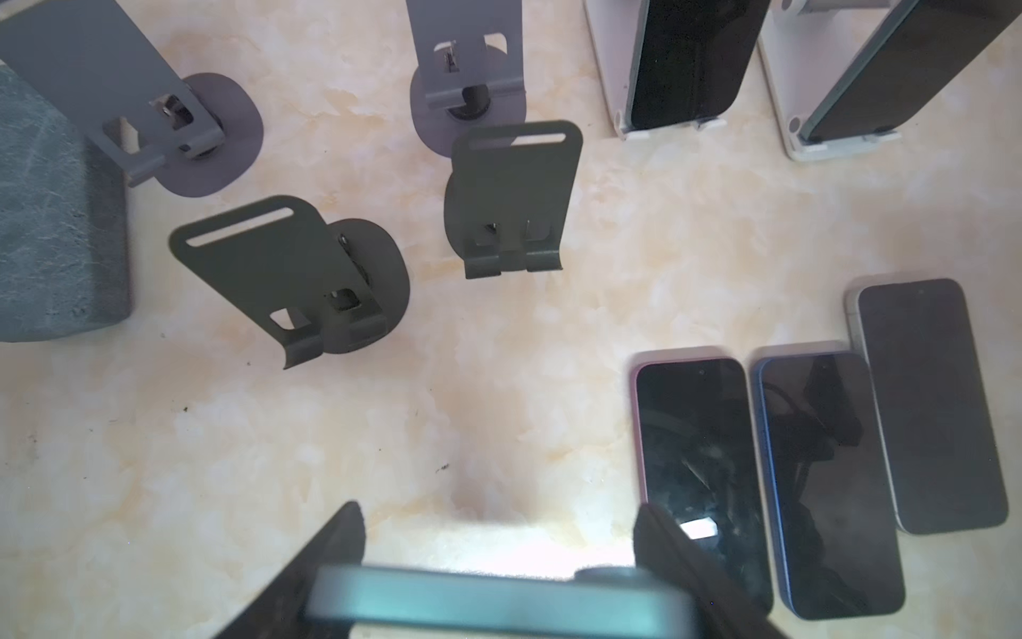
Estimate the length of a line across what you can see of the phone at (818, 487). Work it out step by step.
Actual size ≈ 7.6 cm
Endpoints: (767, 494), (887, 478)
Size in pixels = √((887 - 767)² + (494 - 478)²) = 121 px
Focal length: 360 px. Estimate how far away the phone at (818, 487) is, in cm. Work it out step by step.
Depth = focal length · actual size / size in pixels = 360 · 7.6 / 121 = 22.6 cm
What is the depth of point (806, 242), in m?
0.25
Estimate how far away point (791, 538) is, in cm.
21.7
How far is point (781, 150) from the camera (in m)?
0.26
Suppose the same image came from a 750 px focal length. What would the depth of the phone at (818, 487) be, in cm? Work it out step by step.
Depth = focal length · actual size / size in pixels = 750 · 7.6 / 121 = 47.1 cm
